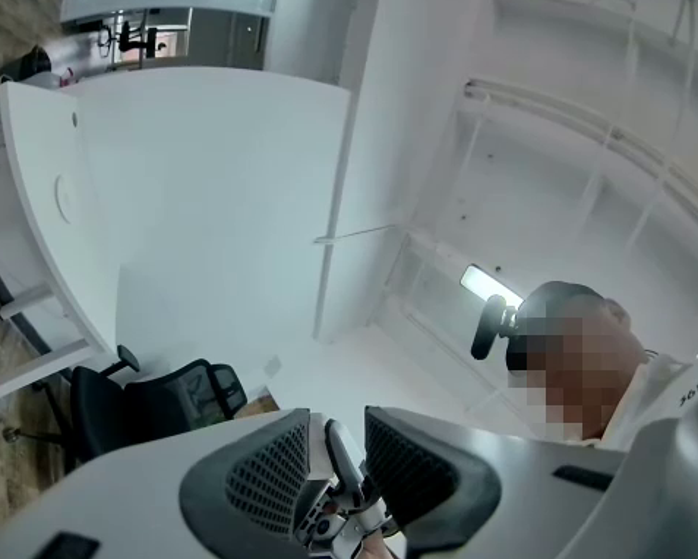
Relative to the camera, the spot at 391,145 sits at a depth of 157 centimetres.
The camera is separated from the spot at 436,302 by 246 centimetres.
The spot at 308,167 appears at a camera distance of 130 centimetres.
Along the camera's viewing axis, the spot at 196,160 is 88 centimetres out.
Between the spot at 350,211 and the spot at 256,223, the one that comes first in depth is the spot at 256,223.
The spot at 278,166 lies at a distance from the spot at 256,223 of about 37 centimetres.
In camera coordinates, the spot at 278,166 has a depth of 118 centimetres.
